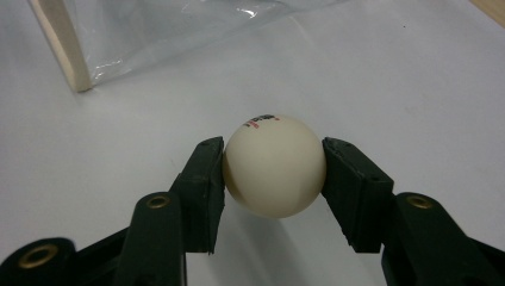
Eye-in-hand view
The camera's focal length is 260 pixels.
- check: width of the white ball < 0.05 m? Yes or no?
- Yes.
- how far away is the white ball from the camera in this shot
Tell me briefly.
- The camera sees the white ball at a depth of 0.072 m.
